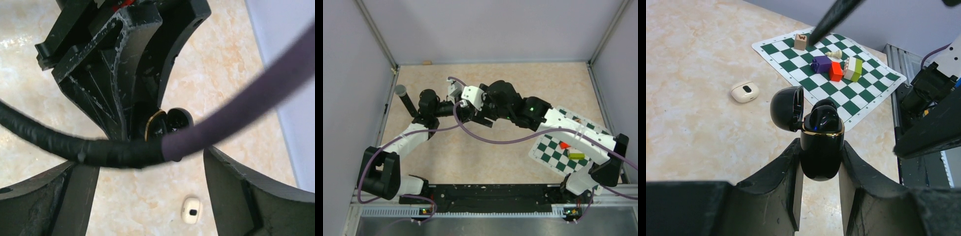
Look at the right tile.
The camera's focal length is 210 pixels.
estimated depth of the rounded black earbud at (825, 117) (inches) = 4.1
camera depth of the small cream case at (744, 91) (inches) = 16.9
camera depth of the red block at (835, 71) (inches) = 21.2
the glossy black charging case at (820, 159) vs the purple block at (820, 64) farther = purple block
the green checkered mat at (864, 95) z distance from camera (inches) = 21.5
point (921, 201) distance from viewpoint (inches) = 1.2
